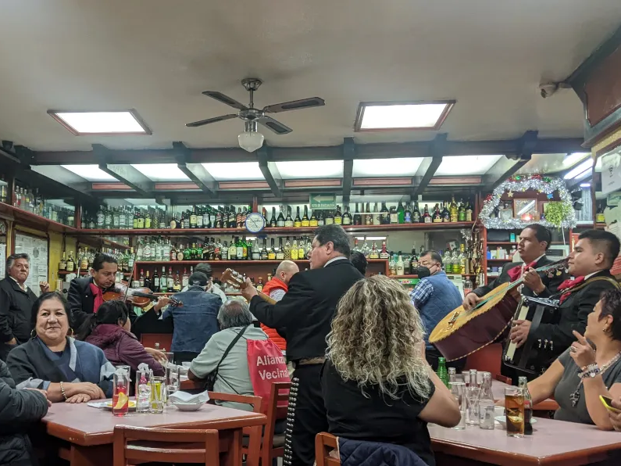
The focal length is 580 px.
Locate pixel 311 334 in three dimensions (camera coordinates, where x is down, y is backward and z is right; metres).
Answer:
(0.55, -3.16, 0.00)

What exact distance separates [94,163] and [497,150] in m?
4.76

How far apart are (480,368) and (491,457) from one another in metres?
3.36

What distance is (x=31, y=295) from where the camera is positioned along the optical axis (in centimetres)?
597

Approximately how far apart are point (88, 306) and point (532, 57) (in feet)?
13.8

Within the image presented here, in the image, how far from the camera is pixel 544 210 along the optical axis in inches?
317

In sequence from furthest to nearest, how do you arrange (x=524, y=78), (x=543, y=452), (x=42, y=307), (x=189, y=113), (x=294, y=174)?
(x=294, y=174)
(x=189, y=113)
(x=524, y=78)
(x=42, y=307)
(x=543, y=452)

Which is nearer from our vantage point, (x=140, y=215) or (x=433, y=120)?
(x=433, y=120)

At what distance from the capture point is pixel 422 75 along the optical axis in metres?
4.78

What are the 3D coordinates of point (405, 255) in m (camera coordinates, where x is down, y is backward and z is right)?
(0.34, -8.72, 1.43)

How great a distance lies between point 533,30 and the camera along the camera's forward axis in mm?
4035

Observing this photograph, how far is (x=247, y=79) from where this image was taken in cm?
480

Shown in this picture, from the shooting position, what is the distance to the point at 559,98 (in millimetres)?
5280

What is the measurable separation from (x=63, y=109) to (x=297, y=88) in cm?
230

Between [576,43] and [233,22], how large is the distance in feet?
8.14

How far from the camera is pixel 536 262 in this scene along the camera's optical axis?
12.6 ft

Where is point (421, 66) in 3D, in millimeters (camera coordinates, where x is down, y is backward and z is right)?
(-1326, -4618, 886)

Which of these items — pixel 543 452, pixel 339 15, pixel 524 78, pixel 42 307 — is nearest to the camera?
pixel 543 452

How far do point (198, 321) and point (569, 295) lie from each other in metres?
3.72

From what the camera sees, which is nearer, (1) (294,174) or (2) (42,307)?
(2) (42,307)

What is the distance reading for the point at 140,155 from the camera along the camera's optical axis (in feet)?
22.7

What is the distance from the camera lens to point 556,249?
7.56 meters
